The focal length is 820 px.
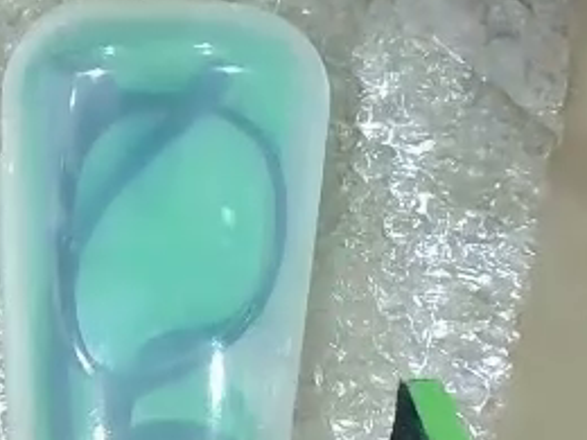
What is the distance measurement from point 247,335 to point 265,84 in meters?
0.052

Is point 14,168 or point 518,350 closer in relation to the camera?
point 14,168

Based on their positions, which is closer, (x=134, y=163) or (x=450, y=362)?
(x=134, y=163)

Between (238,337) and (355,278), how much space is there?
0.099 ft

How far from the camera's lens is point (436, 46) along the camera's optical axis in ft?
0.548

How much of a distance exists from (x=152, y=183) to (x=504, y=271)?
0.279ft

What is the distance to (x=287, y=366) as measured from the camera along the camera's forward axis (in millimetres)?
174

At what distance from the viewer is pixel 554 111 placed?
0.564 ft

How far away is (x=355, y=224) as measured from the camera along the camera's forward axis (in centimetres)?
17.6

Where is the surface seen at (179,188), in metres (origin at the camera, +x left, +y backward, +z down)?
(0.022, -0.157, -0.006)

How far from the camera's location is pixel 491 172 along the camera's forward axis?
177mm

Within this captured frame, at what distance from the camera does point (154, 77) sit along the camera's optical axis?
15.0cm

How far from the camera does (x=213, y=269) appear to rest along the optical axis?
0.532 ft

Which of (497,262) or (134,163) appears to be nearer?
(134,163)

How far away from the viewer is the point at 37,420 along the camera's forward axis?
0.165m

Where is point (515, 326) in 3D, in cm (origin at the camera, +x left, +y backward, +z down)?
(-5.5, -19.4, 2.6)
